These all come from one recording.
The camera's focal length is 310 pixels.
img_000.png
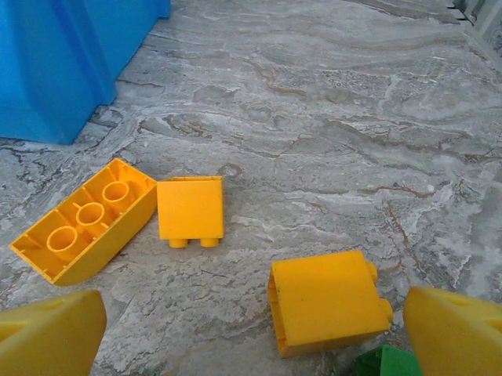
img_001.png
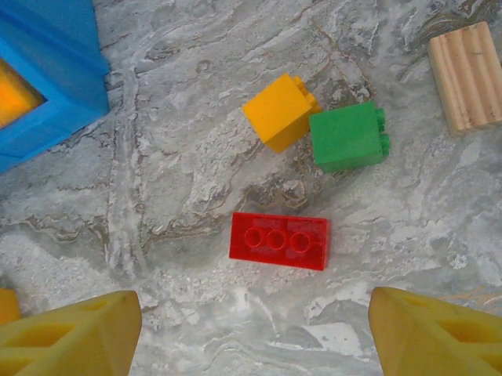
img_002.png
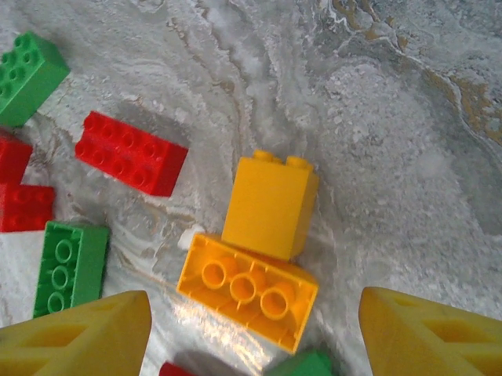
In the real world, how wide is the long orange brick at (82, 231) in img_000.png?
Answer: 3.7 cm
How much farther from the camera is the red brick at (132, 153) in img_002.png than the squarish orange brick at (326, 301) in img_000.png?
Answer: 5.7 cm
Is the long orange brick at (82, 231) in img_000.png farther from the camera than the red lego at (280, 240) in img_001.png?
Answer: No
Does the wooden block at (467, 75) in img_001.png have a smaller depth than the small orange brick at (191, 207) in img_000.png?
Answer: No
